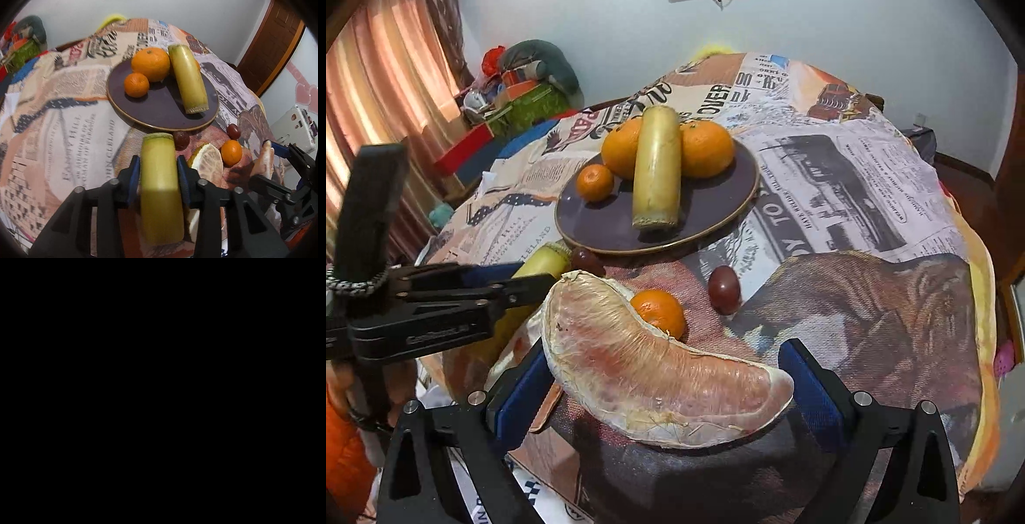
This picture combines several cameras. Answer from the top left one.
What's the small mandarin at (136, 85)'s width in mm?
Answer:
~36 mm
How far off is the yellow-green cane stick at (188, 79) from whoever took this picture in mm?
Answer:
~153 mm
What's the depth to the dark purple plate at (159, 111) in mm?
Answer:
~172 mm
